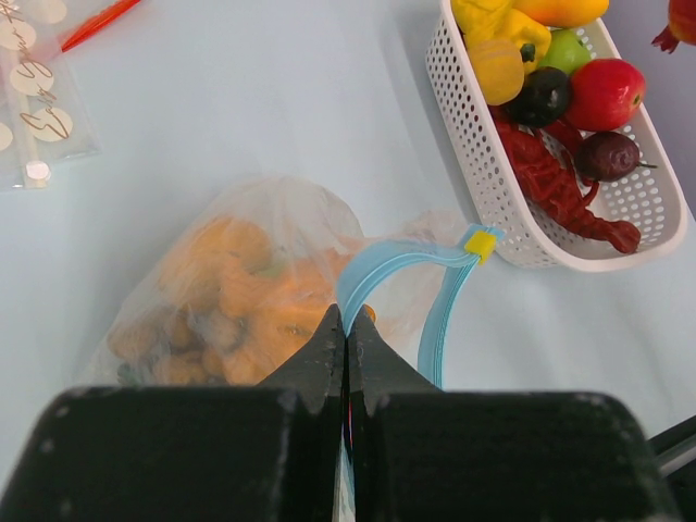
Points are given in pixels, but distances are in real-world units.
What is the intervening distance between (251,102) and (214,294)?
7.92 inches

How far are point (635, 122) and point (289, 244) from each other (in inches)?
16.90

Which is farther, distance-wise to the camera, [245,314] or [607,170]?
[607,170]

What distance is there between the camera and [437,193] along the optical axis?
45.4 centimetres

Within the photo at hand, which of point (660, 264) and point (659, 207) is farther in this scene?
point (660, 264)

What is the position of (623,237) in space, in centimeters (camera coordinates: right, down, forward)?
(27.6, -2.7, 42.7)

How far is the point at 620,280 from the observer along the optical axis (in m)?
0.510

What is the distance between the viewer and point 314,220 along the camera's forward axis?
1.259 feet

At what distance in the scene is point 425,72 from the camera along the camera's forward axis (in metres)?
0.502

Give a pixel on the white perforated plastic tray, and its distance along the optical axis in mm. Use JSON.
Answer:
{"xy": [457, 82], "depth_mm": 430}

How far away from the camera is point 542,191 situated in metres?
0.436

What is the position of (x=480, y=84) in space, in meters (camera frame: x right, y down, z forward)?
(0.127, -0.178, 0.417)

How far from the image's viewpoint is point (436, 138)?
0.477m

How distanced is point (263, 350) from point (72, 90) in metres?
0.274

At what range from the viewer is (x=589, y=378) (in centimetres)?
45.1

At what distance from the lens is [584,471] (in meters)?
0.030

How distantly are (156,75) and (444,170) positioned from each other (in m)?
0.300

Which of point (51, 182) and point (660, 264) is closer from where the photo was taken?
point (51, 182)
